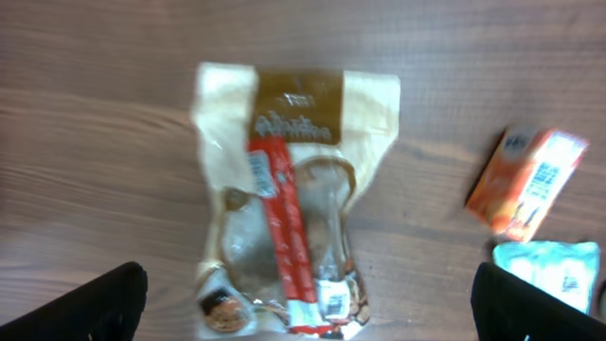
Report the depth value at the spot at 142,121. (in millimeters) about 257 millimeters
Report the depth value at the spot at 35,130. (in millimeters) about 264 millimeters
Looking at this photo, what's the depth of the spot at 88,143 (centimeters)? about 26 centimeters
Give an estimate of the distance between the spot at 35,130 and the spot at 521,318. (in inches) about 14 inches
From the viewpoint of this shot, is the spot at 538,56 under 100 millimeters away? no
